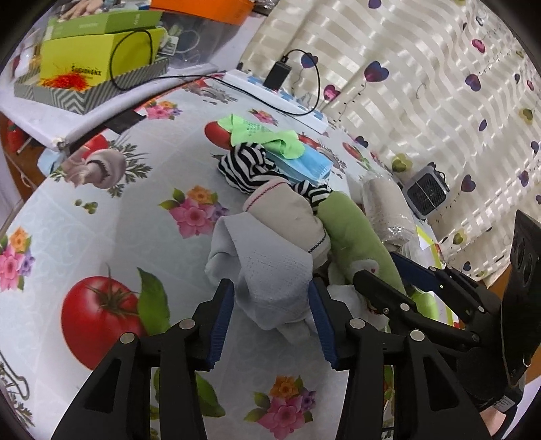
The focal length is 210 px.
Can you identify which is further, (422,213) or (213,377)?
(422,213)

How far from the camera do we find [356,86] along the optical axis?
41.1 centimetres

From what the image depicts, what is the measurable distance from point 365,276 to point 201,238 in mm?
130

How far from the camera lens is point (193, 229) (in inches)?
6.36

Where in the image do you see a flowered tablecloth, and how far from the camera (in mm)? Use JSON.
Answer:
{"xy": [102, 210], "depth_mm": 127}

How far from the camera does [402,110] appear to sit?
0.416 meters

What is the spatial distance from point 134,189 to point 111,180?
0.087ft

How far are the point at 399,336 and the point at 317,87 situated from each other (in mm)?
581

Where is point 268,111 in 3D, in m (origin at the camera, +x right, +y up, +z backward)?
(-0.003, 0.235, -0.365)

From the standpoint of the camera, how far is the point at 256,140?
0.234 metres

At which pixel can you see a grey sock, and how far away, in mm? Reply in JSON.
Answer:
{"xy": [270, 277], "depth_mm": 118}

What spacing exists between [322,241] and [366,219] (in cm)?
4.3

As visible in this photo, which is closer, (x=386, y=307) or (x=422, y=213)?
(x=386, y=307)

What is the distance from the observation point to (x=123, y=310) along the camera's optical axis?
0.341 ft

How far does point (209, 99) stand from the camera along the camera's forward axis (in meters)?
0.289

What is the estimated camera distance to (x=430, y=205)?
45.5 cm

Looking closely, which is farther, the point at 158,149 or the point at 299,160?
the point at 299,160

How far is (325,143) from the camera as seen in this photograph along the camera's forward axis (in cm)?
40.2

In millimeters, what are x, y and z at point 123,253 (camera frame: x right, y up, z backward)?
(-106, -17, -122)
